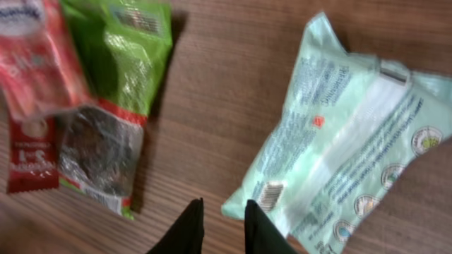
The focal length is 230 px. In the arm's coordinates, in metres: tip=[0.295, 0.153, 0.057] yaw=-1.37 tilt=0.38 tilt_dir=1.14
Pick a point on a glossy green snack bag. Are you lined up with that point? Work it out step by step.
Glossy green snack bag: pixel (121, 27)
Spot straight below the gripper: (255, 157)
Offset right in the image: about -0.098 m
Offset up in the image: about 0.089 m
Image right, in the arm's axes = (cos(yaw), sin(yaw)) = (cos(-1.37), sin(-1.37)) = (0.199, -0.980)
Image up, in the arm's axes = (-sin(yaw), cos(yaw)) = (0.980, 0.199)
Move = offset right * image right + offset up * image up = -0.098 * (0.199, -0.980) + 0.089 * (0.980, 0.199) = (0.068, 0.114) m
New position = tip + move = (0.295, 0.153) + (0.068, 0.114) = (0.363, 0.267) m
Distance to move = sqrt(0.068^2 + 0.114^2) = 0.133 m
Lined up (within 0.02 m)? 0.133 >= 0.02, so no
